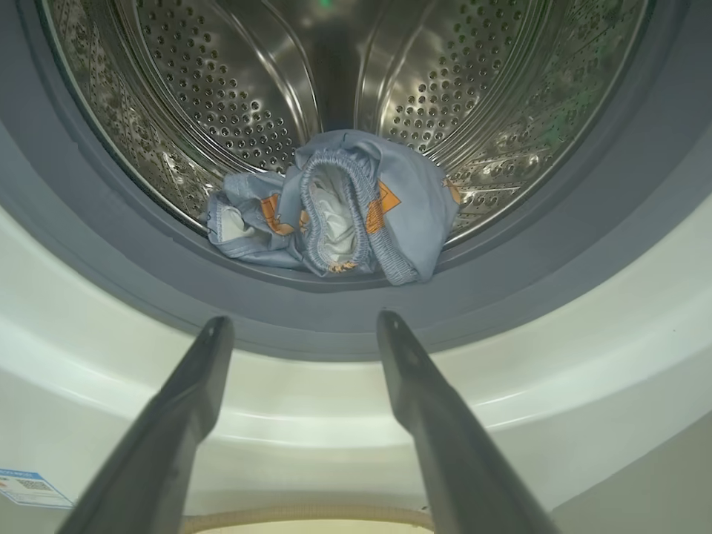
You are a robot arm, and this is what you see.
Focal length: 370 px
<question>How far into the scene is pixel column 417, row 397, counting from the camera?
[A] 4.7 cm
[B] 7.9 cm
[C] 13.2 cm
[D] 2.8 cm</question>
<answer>B</answer>
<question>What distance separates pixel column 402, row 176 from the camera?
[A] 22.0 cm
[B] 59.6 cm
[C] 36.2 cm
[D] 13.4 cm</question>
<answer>A</answer>
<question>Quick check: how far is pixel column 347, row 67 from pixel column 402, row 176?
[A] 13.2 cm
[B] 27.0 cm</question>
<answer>B</answer>
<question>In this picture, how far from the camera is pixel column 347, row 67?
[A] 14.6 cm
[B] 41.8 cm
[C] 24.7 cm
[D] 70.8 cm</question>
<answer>B</answer>
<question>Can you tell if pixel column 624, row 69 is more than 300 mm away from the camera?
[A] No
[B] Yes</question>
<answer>A</answer>
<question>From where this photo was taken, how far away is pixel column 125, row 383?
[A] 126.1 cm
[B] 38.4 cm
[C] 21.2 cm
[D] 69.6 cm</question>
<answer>C</answer>
